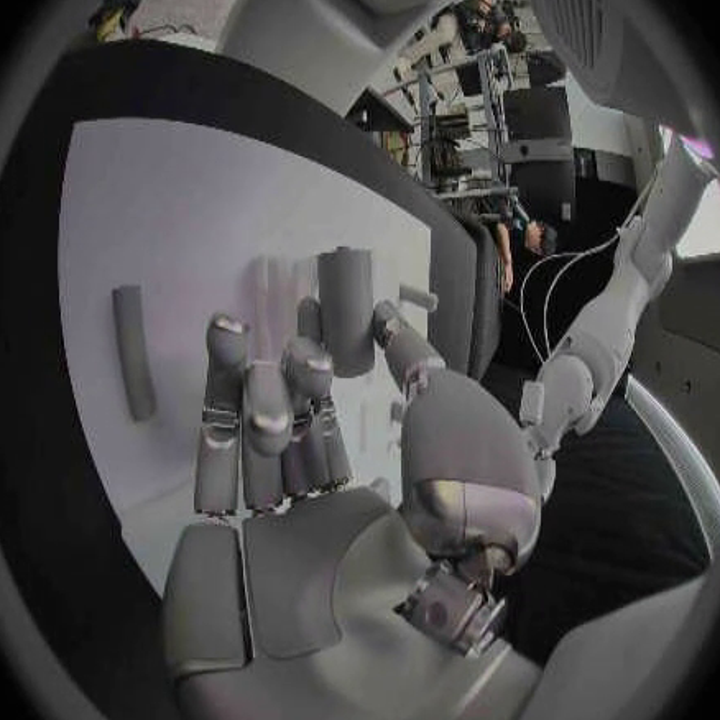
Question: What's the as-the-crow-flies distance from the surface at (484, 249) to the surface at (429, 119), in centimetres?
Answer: 61.1 cm

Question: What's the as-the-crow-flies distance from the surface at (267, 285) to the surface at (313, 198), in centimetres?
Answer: 6.9 cm

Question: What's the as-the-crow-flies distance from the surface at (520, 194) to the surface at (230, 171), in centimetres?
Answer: 130.2 cm

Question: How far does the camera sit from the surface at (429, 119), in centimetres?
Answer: 82.5 cm

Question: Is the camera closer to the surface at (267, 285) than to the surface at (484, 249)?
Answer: yes

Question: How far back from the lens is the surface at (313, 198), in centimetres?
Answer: 14.4 cm

